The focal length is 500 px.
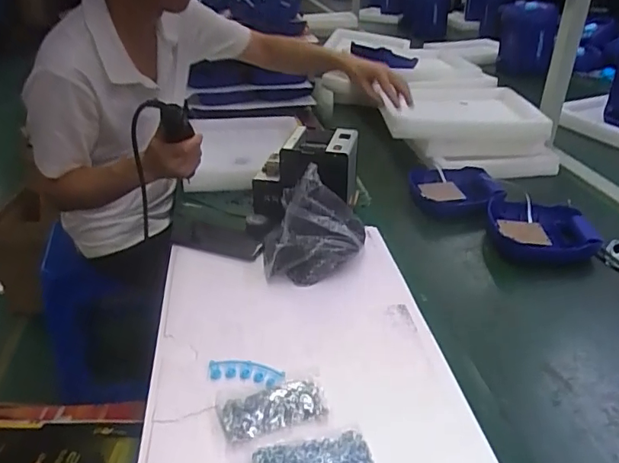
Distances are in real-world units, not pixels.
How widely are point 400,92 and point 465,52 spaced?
1.040 m

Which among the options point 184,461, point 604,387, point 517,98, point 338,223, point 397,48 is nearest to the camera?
point 184,461

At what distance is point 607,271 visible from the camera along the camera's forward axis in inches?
33.19

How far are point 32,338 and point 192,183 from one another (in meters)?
1.182

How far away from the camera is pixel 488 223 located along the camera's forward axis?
0.964m

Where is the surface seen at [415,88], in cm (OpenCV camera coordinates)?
(29.0, -39.3, 138.7)

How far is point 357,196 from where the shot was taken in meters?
1.088

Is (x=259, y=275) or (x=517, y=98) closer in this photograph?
(x=259, y=275)

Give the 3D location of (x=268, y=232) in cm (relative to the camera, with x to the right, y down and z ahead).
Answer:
(-7.2, 0.2, 89.1)

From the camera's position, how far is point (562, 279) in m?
0.830

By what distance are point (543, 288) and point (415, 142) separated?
0.498 metres

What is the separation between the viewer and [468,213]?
997mm

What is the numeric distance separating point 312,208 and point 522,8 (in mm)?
1617

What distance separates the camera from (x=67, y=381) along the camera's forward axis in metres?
1.387

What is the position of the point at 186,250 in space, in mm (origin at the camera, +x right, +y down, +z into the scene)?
(-215, 34, 881)

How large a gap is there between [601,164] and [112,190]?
1137 millimetres

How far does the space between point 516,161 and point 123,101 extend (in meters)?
0.845

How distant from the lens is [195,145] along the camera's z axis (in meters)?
0.865

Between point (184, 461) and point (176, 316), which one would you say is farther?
point (176, 316)

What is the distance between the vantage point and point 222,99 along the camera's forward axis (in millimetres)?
1417

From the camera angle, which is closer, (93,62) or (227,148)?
(93,62)

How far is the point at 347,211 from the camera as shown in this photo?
847 millimetres

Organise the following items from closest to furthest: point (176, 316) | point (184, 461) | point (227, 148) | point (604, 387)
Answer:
point (184, 461)
point (604, 387)
point (176, 316)
point (227, 148)
